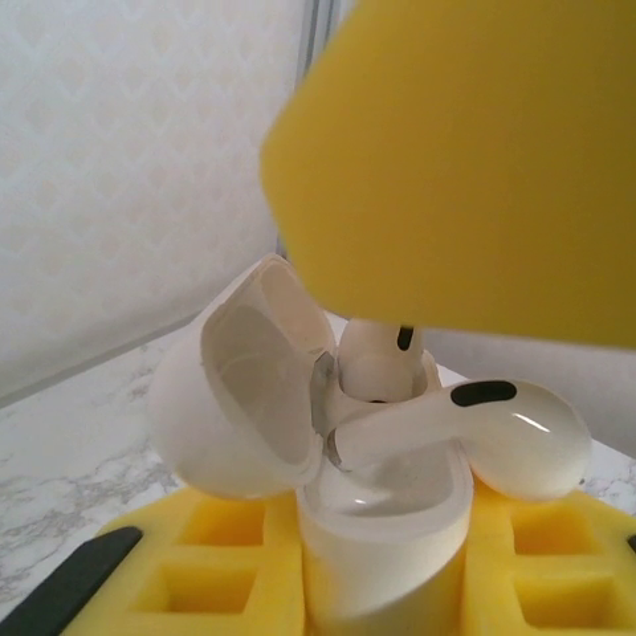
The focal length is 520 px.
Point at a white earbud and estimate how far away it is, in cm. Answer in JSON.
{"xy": [524, 437], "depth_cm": 6.4}
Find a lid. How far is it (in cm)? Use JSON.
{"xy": [215, 427], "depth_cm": 5.2}
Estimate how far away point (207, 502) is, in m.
0.069
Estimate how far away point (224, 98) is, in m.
0.622
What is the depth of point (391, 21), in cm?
3.2
